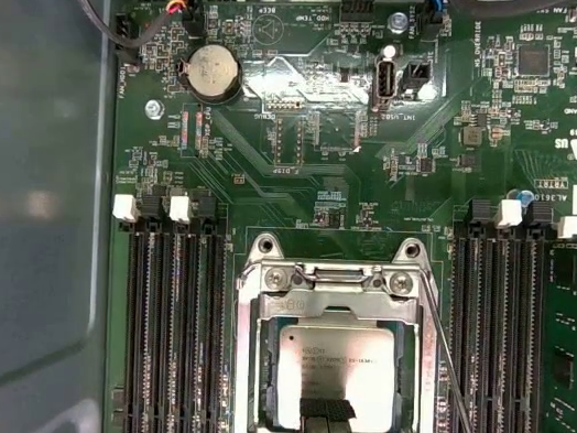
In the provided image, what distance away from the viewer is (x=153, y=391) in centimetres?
16.6

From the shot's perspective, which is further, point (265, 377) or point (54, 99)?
point (265, 377)

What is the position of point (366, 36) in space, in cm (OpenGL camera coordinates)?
(3.0, 7.0, -17.1)

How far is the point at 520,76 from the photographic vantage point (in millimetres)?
167

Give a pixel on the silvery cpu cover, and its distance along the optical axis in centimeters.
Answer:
(243, 370), 16.5 centimeters

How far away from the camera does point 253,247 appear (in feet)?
0.552

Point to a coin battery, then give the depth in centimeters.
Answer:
(213, 72), 16.8 centimeters

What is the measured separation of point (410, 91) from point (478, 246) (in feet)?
0.210

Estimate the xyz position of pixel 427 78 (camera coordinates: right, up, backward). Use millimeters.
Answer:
(52, 51, -162)

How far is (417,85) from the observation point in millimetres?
166

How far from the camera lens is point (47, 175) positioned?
0.139 m

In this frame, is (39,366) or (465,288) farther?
(465,288)

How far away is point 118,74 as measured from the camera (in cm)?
17.6

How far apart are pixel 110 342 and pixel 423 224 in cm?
13.0

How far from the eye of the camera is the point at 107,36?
170 millimetres

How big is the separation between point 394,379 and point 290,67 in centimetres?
12.5

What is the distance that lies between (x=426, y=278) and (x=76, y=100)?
0.461 feet

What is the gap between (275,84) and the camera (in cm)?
17.2

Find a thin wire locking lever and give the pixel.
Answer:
(453, 370)

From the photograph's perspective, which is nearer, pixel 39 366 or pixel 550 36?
pixel 39 366
